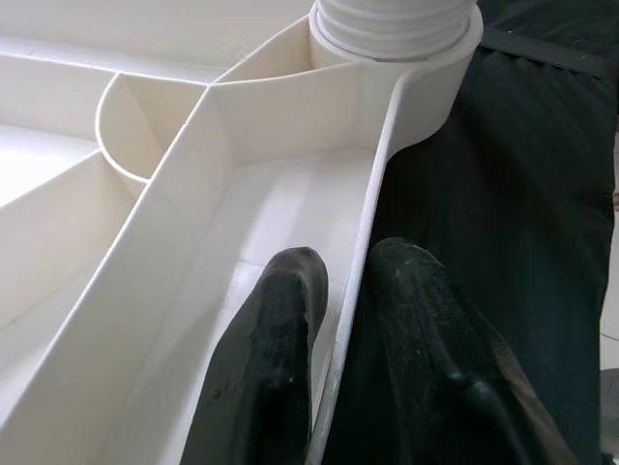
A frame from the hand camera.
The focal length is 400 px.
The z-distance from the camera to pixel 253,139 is 15.1 centimetres.
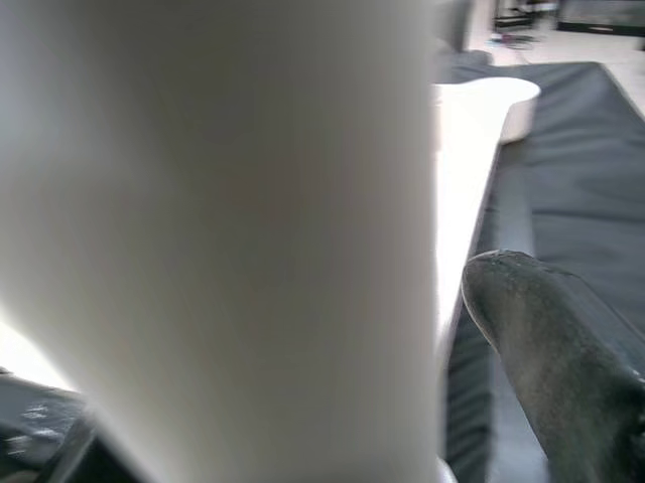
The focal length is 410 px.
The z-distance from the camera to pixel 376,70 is 9.1 centimetres.
